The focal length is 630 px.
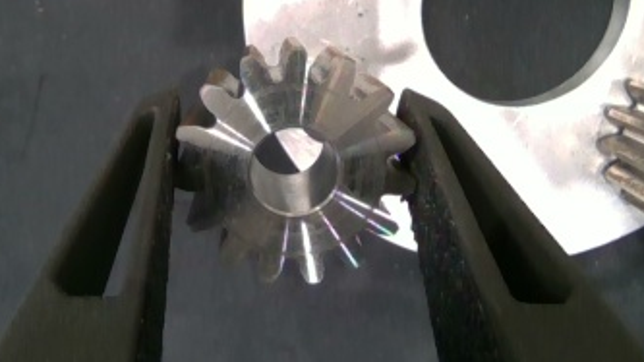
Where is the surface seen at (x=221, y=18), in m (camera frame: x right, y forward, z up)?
(-0.026, 0.158, 0.042)

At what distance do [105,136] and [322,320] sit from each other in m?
0.083

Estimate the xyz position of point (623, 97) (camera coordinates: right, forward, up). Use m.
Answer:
(0.077, 0.174, 0.022)

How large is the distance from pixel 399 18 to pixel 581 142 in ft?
0.197

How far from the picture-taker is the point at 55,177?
16.6 cm

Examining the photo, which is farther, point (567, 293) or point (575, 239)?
point (575, 239)

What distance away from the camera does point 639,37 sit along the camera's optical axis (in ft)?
0.554

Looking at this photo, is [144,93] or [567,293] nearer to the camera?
[567,293]

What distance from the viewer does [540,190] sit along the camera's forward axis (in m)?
0.180

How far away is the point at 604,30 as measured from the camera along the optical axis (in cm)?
17.2

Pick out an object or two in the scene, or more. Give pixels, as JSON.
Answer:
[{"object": "larger gear", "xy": [294, 169]}]

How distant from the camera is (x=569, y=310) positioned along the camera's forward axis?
0.081m

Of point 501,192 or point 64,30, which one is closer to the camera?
point 501,192

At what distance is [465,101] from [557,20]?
32 mm

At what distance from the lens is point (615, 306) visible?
200 millimetres

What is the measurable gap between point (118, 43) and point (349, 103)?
7.9 centimetres

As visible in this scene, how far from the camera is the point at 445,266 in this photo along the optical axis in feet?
0.325

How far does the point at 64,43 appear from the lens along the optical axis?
155 millimetres
